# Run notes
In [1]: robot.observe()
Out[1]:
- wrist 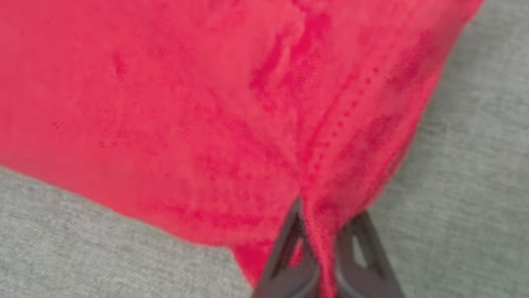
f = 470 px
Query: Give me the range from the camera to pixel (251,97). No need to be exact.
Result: 0.12 meters
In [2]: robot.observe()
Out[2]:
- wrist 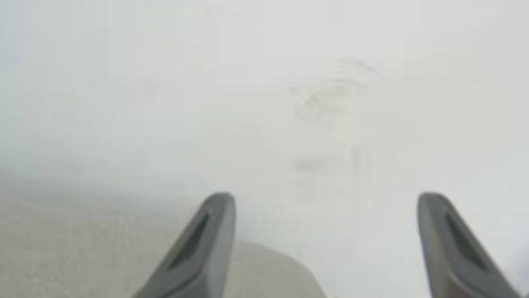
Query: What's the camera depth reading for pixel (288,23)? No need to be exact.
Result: 0.47 meters
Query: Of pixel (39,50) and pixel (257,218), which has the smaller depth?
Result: pixel (39,50)
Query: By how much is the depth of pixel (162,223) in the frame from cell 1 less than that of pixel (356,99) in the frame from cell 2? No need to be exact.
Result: 0.38 meters
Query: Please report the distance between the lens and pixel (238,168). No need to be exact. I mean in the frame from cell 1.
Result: 0.13 meters
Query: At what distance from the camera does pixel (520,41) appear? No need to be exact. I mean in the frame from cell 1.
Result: 0.12 meters
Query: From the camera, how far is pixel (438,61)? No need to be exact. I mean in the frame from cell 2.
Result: 0.49 meters
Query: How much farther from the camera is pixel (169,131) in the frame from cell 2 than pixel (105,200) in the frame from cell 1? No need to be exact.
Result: 0.39 meters
